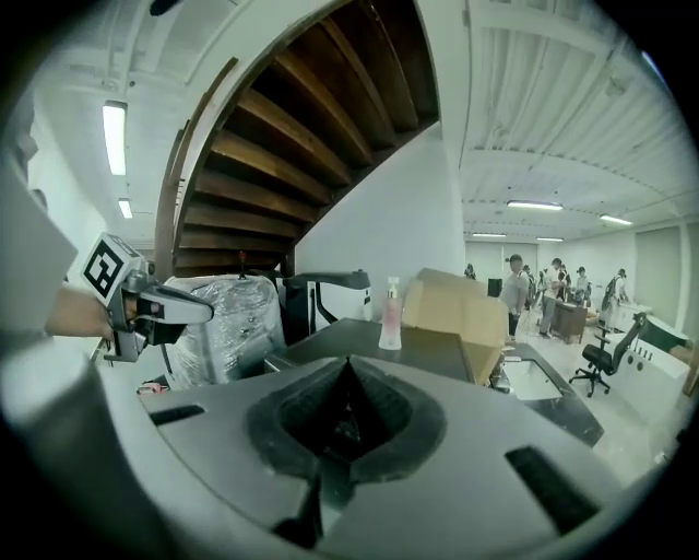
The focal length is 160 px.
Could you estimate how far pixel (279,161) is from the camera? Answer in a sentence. Pixel (279,161) is at a depth of 959 millimetres.
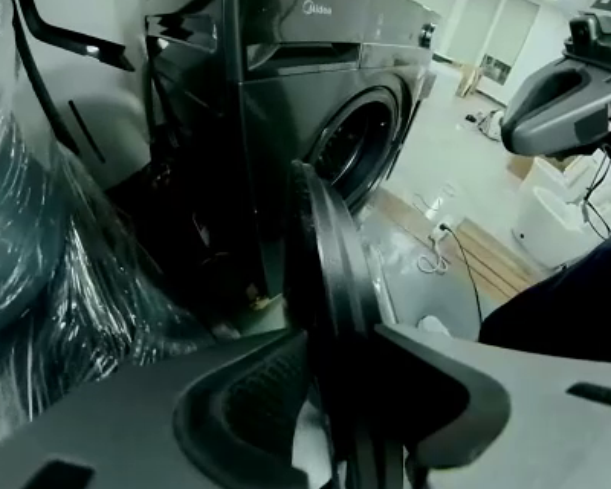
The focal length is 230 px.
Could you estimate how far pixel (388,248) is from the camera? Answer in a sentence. Pixel (388,248) is at a depth of 985 millimetres.
